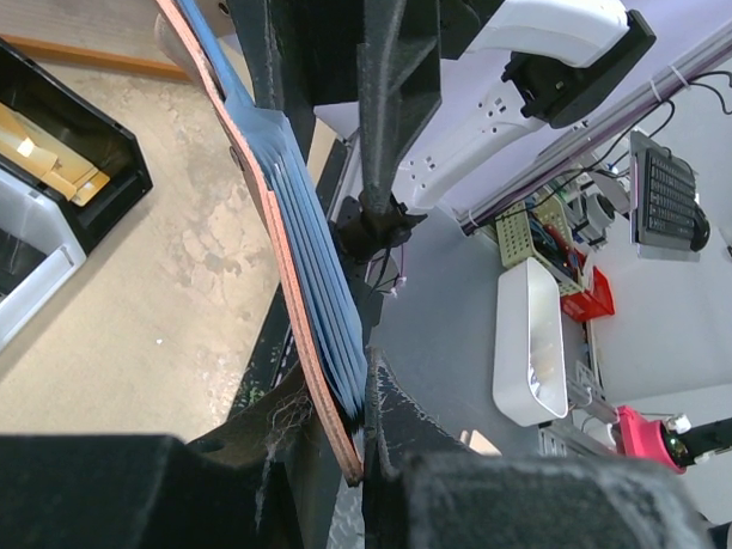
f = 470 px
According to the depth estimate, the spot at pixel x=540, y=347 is 34.9 in from the camera.
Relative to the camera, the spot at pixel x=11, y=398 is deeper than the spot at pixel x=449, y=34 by 3.9 in.
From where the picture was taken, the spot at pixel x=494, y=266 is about 40.0 in away.
